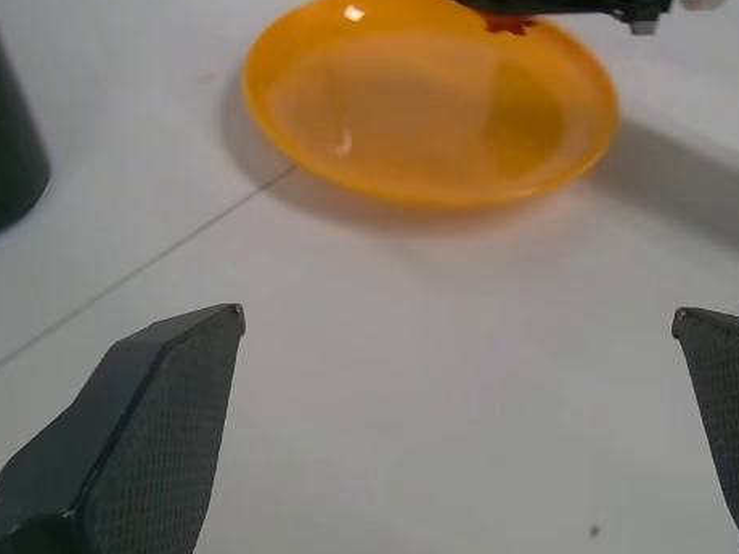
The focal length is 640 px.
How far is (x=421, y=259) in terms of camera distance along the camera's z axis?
282 millimetres

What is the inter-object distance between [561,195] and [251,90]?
0.537 ft

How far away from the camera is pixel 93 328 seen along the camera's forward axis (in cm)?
25.3

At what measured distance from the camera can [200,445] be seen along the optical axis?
0.084m

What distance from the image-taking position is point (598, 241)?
0.965 feet

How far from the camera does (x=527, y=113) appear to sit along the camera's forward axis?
1.134ft

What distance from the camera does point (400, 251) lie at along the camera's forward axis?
0.932ft

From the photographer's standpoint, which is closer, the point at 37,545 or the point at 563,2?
the point at 37,545

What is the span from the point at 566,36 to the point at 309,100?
0.159 metres

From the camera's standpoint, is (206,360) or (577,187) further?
(577,187)

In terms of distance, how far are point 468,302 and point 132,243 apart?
0.485 ft

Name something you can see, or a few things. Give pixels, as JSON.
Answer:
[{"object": "shiny yellow-orange plate", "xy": [431, 97]}]

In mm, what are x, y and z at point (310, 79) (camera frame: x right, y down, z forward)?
(-32, -109, 351)

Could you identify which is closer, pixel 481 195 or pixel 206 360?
pixel 206 360

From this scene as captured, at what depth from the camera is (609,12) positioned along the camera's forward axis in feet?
0.777

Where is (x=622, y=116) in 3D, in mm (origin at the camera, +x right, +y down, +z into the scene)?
(147, -94, 360)

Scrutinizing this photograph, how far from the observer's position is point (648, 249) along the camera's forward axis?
11.51 inches

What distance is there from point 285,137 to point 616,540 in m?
0.221
